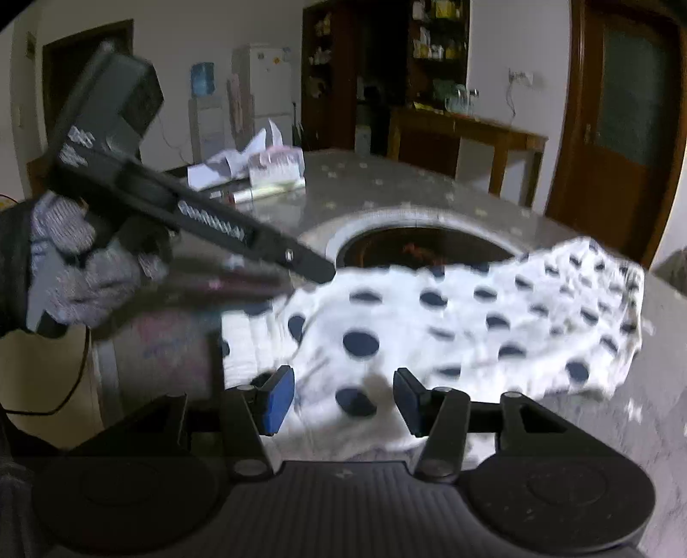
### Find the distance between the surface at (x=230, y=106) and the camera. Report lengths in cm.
304 centimeters

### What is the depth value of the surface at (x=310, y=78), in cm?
330 centimeters

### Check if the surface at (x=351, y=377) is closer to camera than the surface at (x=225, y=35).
yep

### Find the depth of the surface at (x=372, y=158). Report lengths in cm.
79 centimeters

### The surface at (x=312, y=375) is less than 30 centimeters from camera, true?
yep

